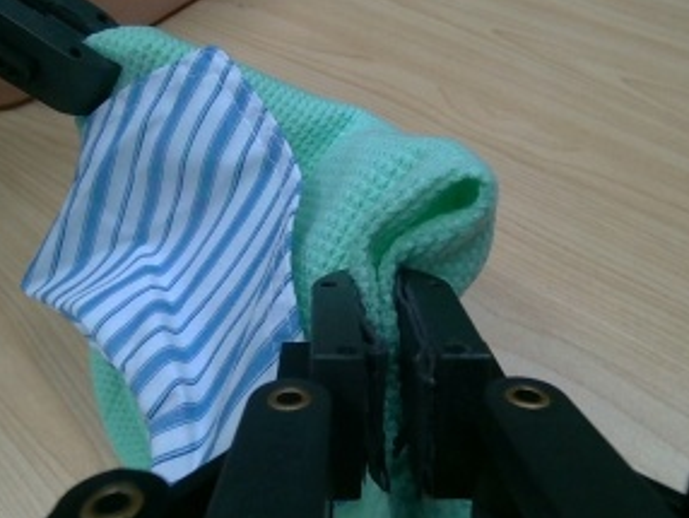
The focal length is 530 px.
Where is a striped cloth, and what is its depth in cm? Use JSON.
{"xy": [162, 266], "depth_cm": 13.4}
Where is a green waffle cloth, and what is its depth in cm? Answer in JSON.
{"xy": [401, 189], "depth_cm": 9.6}
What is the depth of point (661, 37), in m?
0.286
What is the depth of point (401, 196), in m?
0.095
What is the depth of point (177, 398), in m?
0.106
